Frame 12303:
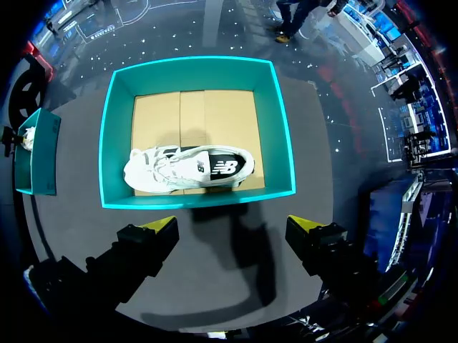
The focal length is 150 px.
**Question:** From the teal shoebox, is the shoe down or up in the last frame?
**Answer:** down

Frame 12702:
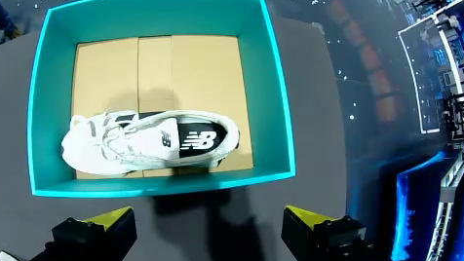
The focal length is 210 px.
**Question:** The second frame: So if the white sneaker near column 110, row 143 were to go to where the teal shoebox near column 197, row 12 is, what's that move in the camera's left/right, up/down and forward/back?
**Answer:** right 4.7 inches, up 9.1 inches and forward 1.9 inches

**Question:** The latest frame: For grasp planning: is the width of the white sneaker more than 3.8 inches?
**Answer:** no

